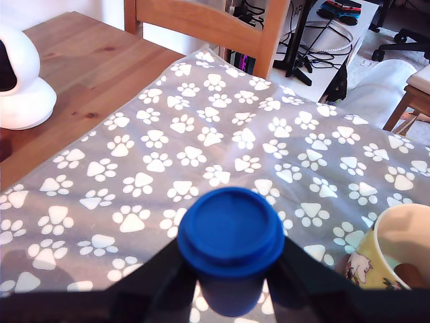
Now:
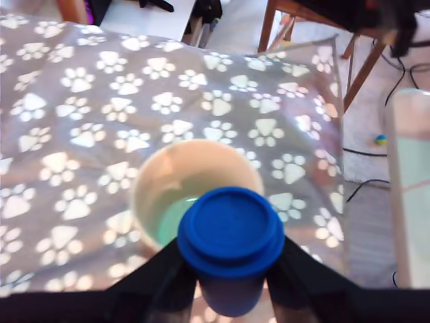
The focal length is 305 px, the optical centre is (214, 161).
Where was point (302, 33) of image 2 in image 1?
[419, 132]
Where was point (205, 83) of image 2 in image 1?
[387, 158]
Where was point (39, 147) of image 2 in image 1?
[251, 171]
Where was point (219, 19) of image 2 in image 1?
[341, 100]
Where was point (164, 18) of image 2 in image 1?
[301, 89]
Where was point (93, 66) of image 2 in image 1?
[292, 121]
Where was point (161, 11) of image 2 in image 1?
[299, 82]
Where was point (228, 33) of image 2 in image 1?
hidden
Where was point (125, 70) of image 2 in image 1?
[316, 130]
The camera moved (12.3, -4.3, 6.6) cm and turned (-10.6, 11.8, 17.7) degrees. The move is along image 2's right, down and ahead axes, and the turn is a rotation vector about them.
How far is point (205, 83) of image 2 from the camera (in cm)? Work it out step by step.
In image 1: (387, 158)
Lens distortion: small
Without the rotation = (387, 158) rotated by (10.6, -11.8, -17.7) degrees = (300, 63)
Parallax in x = 300 - 205 = 95 px
Pixels from centre = 300 - 214 = 86 px
Depth = (focal length * move right - pixels from centre * move ahead) / parallax = (305 * 12.3 - 86 * 6.6) / 95 = (3751.5 - 567.6) / 95 = 3183.9 / 95 = 33.5 cm
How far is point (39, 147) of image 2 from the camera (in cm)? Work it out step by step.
In image 1: (251, 171)
Lens distortion: small
Without the rotation = (251, 171) rotated by (10.6, -11.8, -17.7) degrees = (181, 113)
Parallax in x = 181 - 39 = 142 px
Pixels from centre = 181 - 214 = -33 px
Depth = (focal length * move right - pixels from centre * move ahead) / parallax = (305 * 12.3 - (-33) * 6.6) / 142 = (3751.5 - (-217.8)) / 142 = 3969.3 / 142 = 28.0 cm
